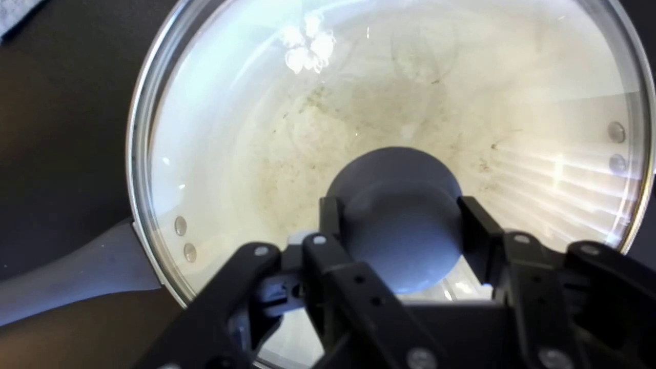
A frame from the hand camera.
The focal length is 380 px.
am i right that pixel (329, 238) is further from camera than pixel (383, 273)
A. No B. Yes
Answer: A.
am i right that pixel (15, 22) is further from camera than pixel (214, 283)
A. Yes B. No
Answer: A.
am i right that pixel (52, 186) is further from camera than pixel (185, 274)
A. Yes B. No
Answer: A.
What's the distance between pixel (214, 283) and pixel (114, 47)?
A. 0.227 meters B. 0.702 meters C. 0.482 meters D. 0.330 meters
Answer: A.
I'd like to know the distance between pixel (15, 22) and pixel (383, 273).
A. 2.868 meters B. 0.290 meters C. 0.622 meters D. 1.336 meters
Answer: B.
